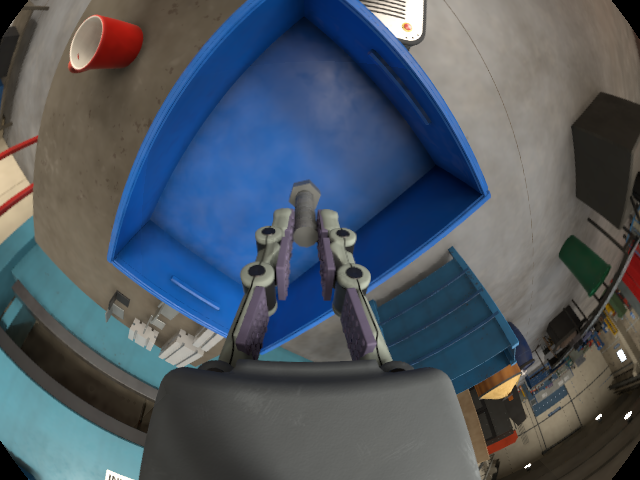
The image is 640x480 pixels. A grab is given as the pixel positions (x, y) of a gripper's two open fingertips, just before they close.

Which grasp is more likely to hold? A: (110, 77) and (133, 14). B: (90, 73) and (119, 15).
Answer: B

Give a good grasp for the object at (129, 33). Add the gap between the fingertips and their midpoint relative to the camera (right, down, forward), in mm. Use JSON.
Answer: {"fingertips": [[91, 73], [112, 14]], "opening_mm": 90, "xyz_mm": [-297, -266, 113]}

